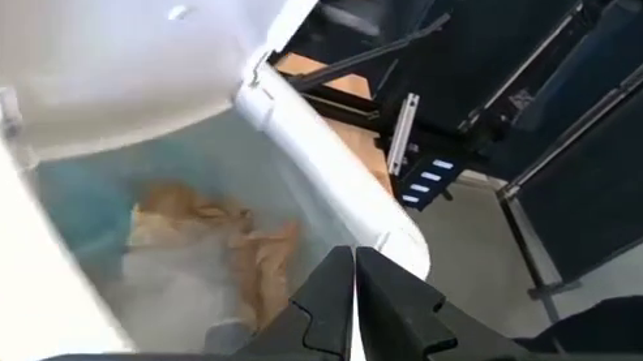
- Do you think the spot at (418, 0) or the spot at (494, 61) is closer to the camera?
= spot at (418, 0)
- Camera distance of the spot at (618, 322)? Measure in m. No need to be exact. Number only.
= 0.9
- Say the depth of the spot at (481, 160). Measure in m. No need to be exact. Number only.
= 1.0
